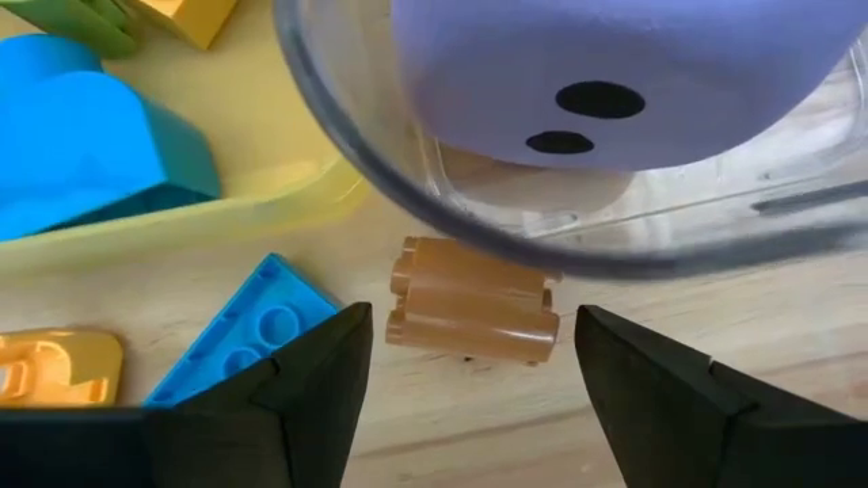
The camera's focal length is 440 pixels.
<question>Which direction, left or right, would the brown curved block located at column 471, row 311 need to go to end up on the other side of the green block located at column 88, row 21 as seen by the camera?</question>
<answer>left</answer>
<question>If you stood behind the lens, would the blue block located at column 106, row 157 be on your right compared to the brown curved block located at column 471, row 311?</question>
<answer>no</answer>
